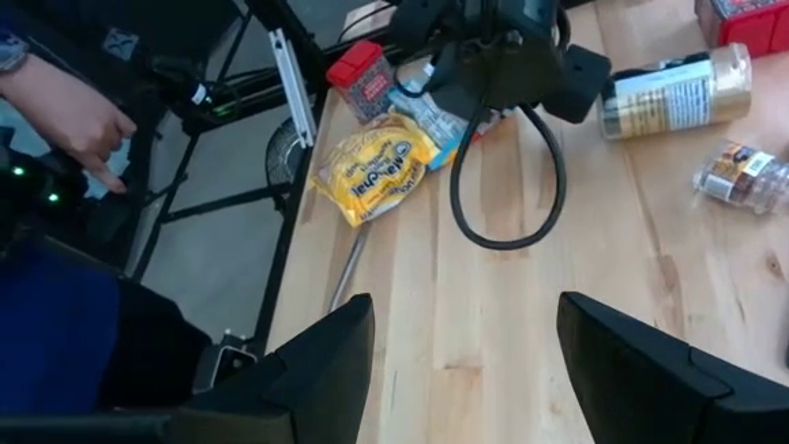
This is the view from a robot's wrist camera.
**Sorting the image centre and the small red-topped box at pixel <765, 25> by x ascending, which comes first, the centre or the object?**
the centre

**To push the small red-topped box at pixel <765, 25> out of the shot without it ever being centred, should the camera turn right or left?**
left

